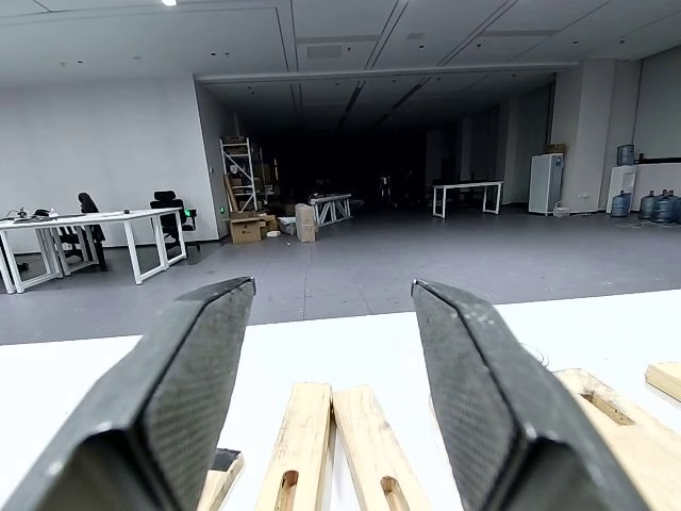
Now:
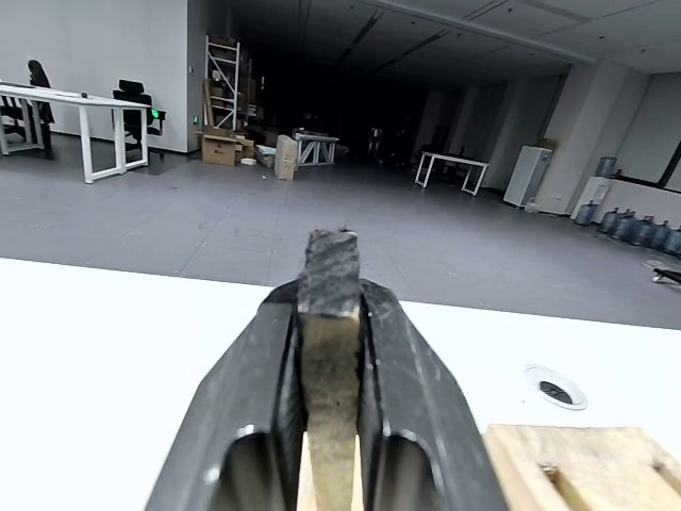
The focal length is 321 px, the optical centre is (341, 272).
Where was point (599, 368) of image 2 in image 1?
[570, 334]
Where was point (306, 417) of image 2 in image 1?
on the gripper
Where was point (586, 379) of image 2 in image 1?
[553, 344]
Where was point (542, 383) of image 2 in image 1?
hidden
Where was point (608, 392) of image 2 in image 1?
[574, 352]
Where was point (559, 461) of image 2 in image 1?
hidden
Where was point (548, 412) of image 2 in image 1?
hidden
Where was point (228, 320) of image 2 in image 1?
hidden
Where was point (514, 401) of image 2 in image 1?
hidden
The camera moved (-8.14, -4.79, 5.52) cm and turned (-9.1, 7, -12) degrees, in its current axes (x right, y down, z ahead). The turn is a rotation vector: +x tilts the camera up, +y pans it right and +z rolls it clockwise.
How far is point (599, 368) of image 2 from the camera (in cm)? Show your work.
Match in image 1: (570, 334)
Lens distortion: small
Corrected for the turn = (570, 334) rotated by (9.1, -7, 12) degrees = (500, 318)
Parallax in x = 500 − 599 = -99 px
Pixels from centre = 500 − 341 = 159 px
Depth = (focal length × move right − pixels from centre × move ahead) ÷ parallax = (321 × (-8.14) − 159 × 5.52) ÷ (-99) = (-2612.94 − 877.68) ÷ (-99) = -3490.62 ÷ (-99) = 35.3 cm
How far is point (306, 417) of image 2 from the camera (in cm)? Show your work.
Match in image 1: it moves with the camera, so can't triangulate
Depth ≈ 7.3 cm
